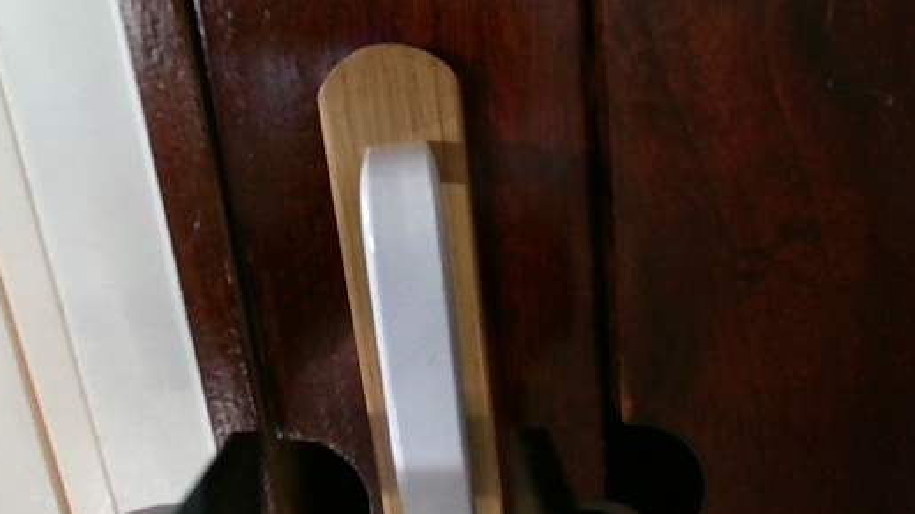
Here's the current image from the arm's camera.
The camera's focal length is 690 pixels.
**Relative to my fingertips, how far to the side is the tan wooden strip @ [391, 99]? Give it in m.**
right by 0.004 m

